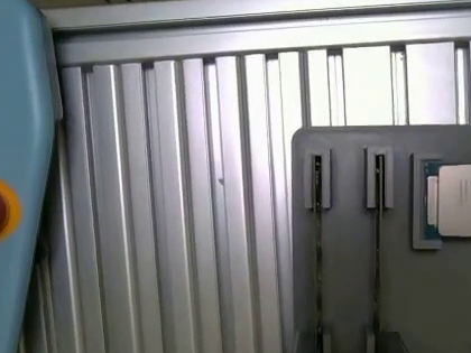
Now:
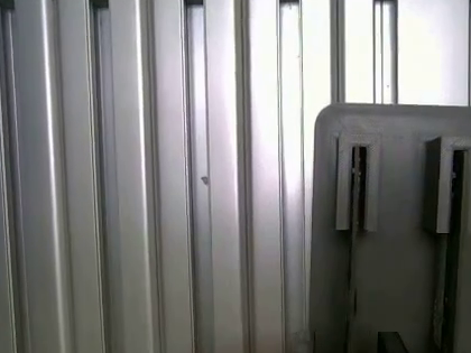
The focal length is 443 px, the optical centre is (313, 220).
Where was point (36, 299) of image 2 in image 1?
[112, 265]
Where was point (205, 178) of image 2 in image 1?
[221, 180]
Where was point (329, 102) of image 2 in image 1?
[300, 126]
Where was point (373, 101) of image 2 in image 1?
[329, 124]
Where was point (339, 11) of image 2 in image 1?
[305, 66]
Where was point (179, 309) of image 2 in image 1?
[207, 268]
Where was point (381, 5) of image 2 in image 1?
[333, 60]
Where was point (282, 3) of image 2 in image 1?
[267, 63]
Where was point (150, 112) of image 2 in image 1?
[183, 138]
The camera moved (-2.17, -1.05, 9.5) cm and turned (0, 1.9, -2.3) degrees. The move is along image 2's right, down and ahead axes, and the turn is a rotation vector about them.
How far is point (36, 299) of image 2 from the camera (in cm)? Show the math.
Same point in image 1: (112, 265)
Lens distortion: small
With the camera's turn undone = (112, 265) rotated by (0, -1.9, 2.3) degrees = (92, 257)
Parallax in x = 92 - 36 = 56 px
Pixels from centre = 92 - 313 = -221 px
Depth = (focal length * move right - pixels from centre * move ahead) / parallax = (443 * (-2.17) - (-221) * 9.5) / 56 = (-961.31 - (-2099.5)) / 56 = 1138.19 / 56 = 20.3 cm
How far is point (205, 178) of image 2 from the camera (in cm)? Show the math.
Same point in image 1: (221, 180)
Lens distortion: small
With the camera's turn undone = (221, 180) rotated by (0, -1.9, 2.3) degrees = (207, 176)
Parallax in x = 207 - 205 = 2 px, too small to triangulate
Depth ~ 19.1 cm
